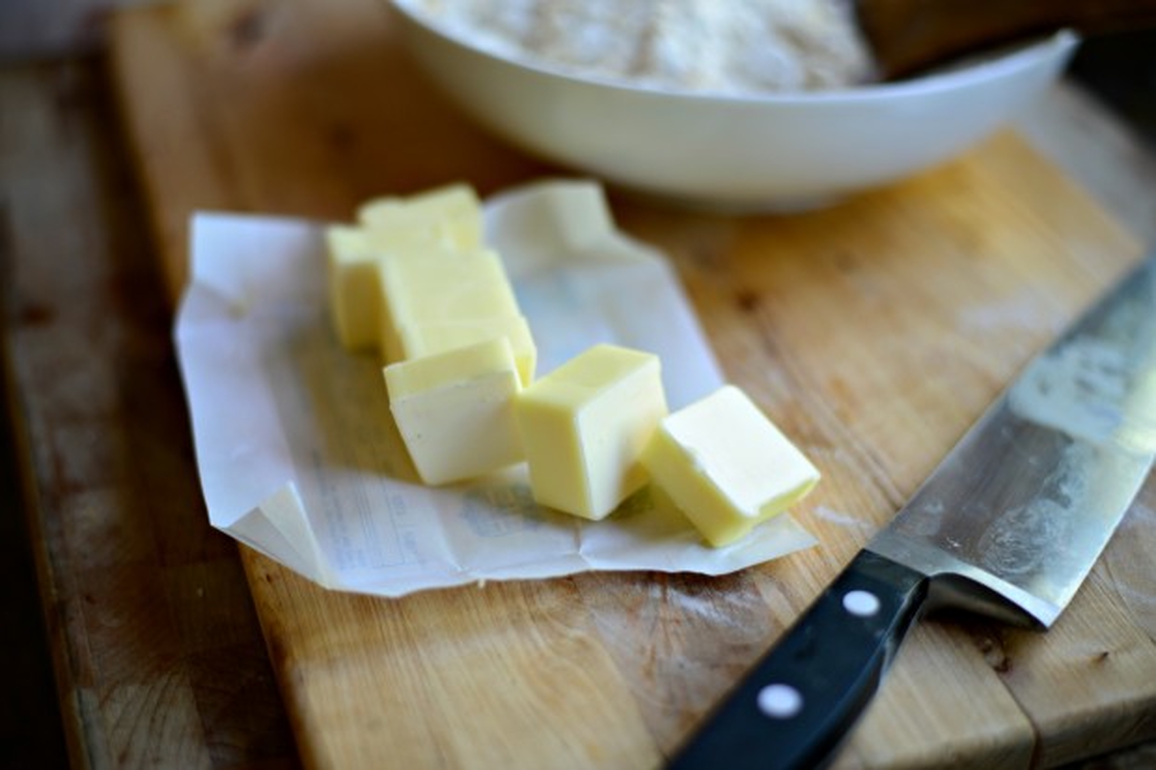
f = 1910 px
### i need the depth for the white parchment paper
I need it in centimeters. Number only.
44.9

### i need the depth for the pat of butter located at column 728, row 465
I need it in centimeters. Number only.
41.9

### i need the depth for the spot at pixel column 866, row 590
I need it in centimeters. Number only.
39.3

### i need the depth for the spot at pixel column 577, row 468
I need it in centimeters. Number only.
41.6

### i need the depth for the spot at pixel column 1130, row 340
I need it in centimeters. Number only.
46.9

### i need the depth for the spot at pixel column 306, row 73
I need it in centimeters. Number only.
59.0

